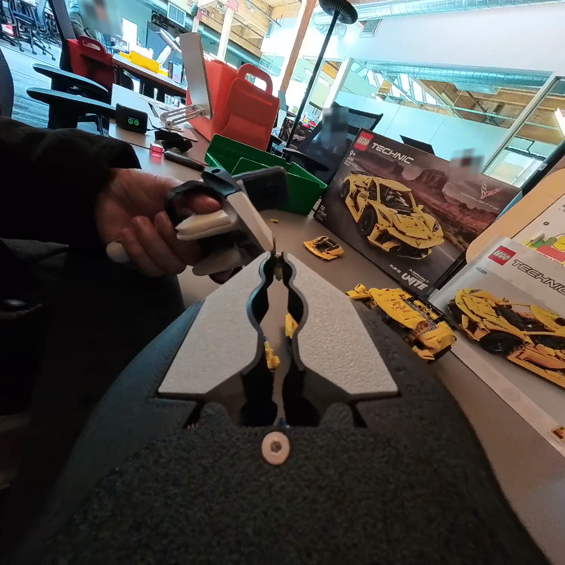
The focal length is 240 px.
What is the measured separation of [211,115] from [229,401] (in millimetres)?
1088

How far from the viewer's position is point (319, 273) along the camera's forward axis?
468 millimetres

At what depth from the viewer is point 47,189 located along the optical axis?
0.228 metres

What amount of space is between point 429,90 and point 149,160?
537.1cm

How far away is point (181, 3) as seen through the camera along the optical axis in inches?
174.25

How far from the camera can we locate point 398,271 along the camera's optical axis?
1.922ft

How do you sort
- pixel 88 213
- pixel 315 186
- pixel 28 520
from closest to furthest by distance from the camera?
1. pixel 28 520
2. pixel 88 213
3. pixel 315 186

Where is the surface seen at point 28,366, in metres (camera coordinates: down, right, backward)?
(0.063, -0.187, -0.177)

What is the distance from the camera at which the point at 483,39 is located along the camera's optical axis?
3.184m

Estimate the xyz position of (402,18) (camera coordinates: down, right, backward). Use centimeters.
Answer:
(-437.4, 198.9, -402.8)

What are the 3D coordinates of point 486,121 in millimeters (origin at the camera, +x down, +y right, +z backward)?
(-2320, 2948, -3528)

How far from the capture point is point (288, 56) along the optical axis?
4.431 meters

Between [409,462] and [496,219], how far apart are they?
1.910 feet

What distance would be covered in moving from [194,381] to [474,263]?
1.644 ft

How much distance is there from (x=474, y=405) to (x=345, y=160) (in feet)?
1.997

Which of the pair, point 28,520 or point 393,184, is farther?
point 393,184

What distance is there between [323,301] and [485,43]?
509.3 cm

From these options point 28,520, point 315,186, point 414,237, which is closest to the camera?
point 28,520

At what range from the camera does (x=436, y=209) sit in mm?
524

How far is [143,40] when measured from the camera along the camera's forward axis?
161.25 inches

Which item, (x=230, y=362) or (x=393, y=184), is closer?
(x=230, y=362)

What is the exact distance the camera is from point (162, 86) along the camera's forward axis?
7.658 ft

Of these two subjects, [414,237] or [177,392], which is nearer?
[177,392]
